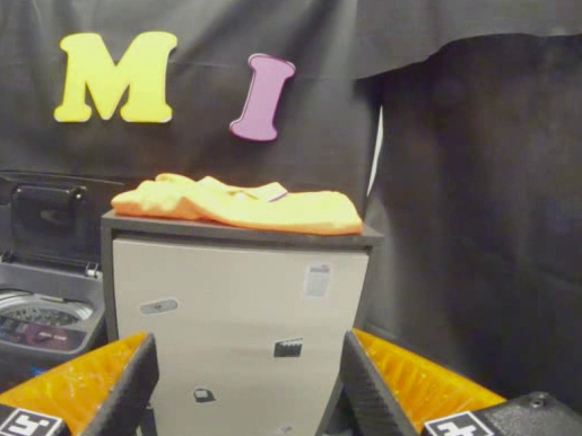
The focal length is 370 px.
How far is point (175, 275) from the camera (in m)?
0.491
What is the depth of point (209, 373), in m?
0.544
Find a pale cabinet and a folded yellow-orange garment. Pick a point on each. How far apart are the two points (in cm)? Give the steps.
Pale cabinet: pixel (237, 349), depth ~ 53.6 cm
Folded yellow-orange garment: pixel (240, 203), depth ~ 56.0 cm
Gap across the image ~ 26.9 cm
Depth gap = 56.0 - 53.6 = 2.4 cm
Distance = sqrt(gap across the image**2 + depth gap**2) = sqrt(26.9**2 + 2.4**2) = 27.0 cm
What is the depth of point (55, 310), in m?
0.695
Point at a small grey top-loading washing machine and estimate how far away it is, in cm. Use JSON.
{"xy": [14, 329], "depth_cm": 48.3}
